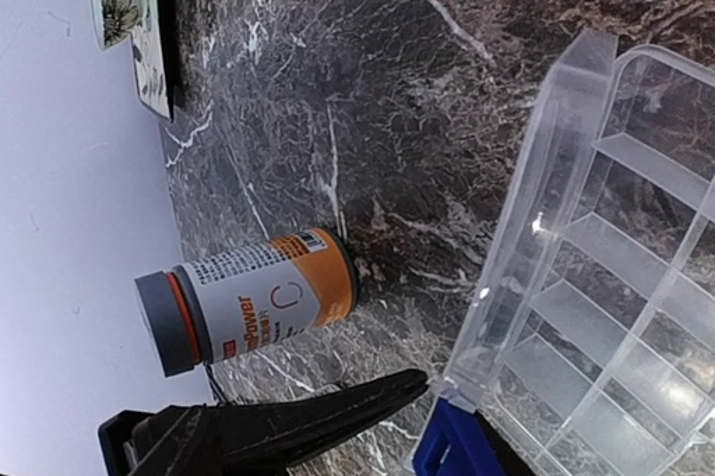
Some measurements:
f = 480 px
The blue latch is positioned to the gripper's right.
Ignoring sideways offset, the grey cap is ahead of the fingertips along the approach axis by 0.091 m.
To be in line with the grey cap, the fingertips should slide 0.074 m left.
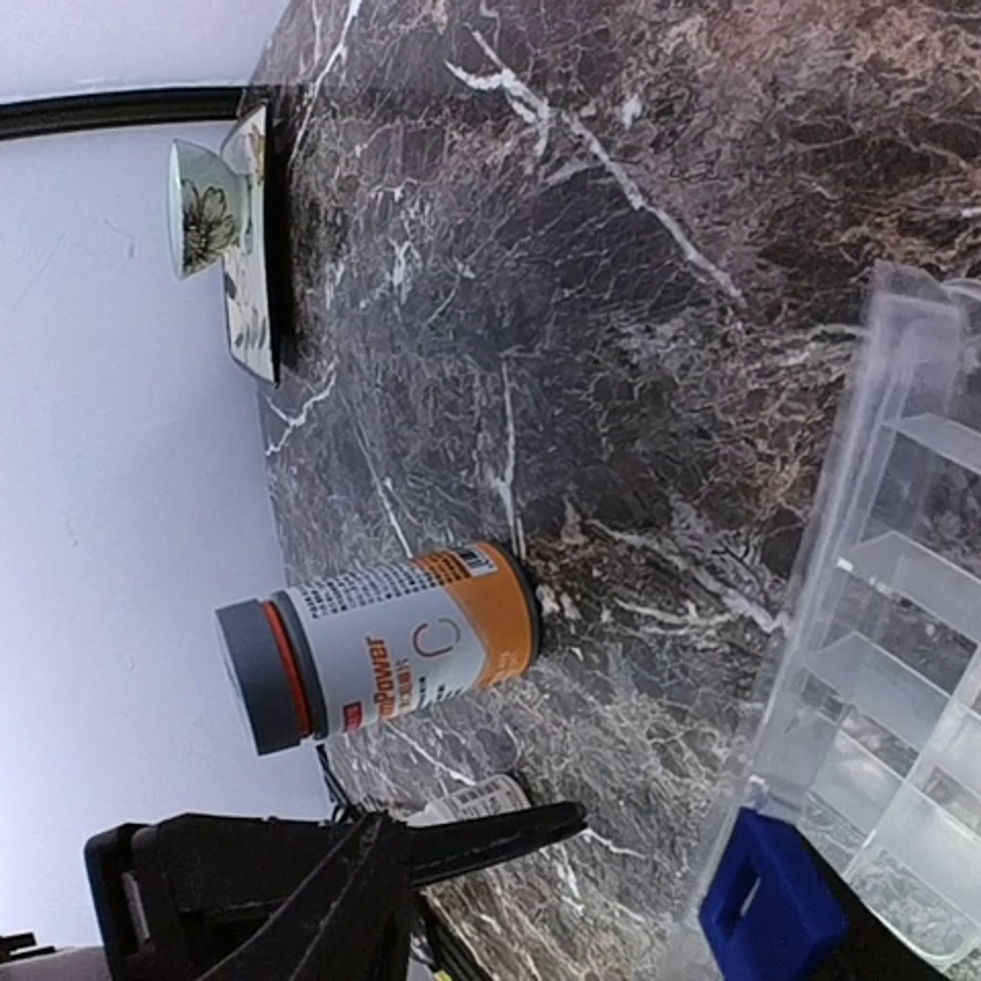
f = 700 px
The blue latch is positioned to the gripper's right.
Ignoring sideways offset, the grey cap is ahead of the fingertips along the approach axis by 0.092 m.
To be in line with the grey cap, the fingertips should slide 0.097 m left.
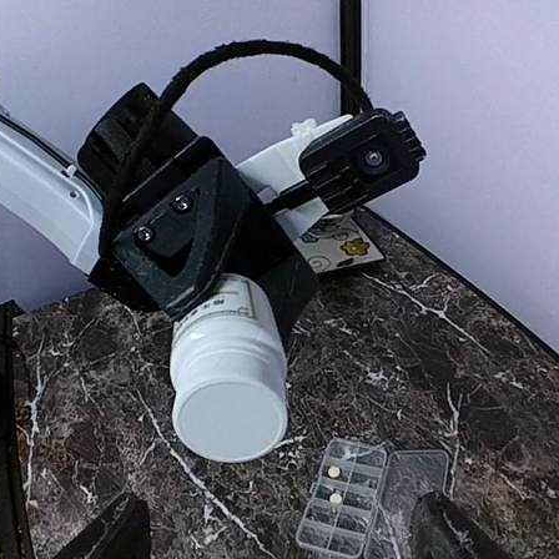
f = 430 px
The white bottle is positioned to the gripper's left.
Ignoring sideways offset, the white bottle is ahead of the fingertips along the approach axis by 0.021 m.
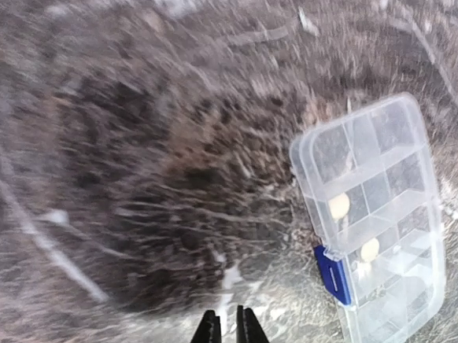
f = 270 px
The small round pill located at <338, 204> is positioned to the gripper's right.
Ignoring sideways offset, the blue latch is ahead of the fingertips along the approach axis by 0.017 m.
